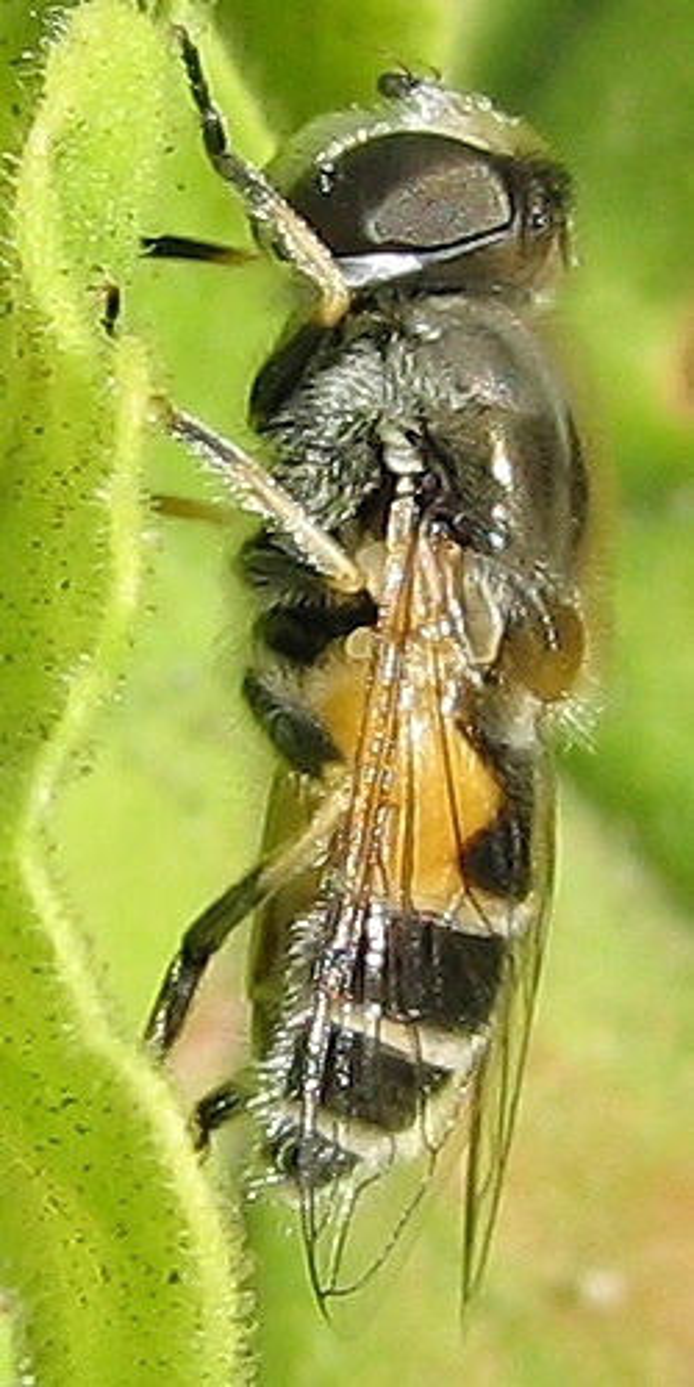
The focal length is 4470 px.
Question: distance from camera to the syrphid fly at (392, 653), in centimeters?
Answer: ~4.0 centimeters

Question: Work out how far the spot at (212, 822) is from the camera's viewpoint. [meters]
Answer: ~0.045 meters

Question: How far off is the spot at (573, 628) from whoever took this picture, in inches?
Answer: ~1.6 inches

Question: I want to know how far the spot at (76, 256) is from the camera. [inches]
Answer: ~1.2 inches

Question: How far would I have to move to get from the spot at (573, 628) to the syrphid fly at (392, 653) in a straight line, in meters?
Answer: ~0.003 meters

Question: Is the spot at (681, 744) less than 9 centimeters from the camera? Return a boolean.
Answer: true

